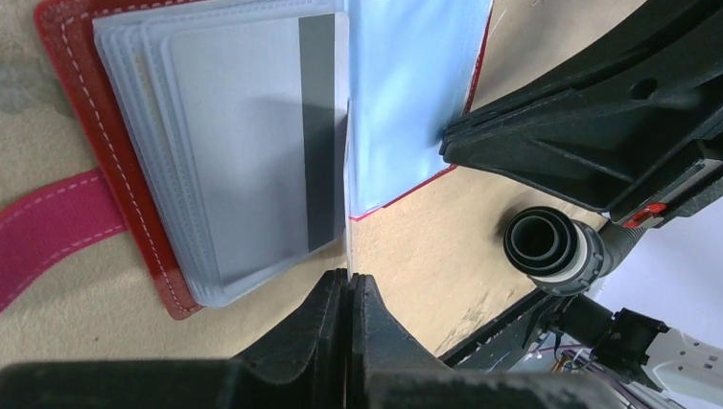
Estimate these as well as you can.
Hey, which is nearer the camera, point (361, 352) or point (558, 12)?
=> Point (361, 352)
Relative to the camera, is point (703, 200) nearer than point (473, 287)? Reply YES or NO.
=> YES
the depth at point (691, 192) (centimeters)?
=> 16.1 cm
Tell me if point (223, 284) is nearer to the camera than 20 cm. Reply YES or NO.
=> YES
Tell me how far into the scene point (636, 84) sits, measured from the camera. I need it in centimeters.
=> 14.5 cm
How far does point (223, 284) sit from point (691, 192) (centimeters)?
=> 18.4 cm
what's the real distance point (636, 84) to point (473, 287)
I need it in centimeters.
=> 23.5 cm
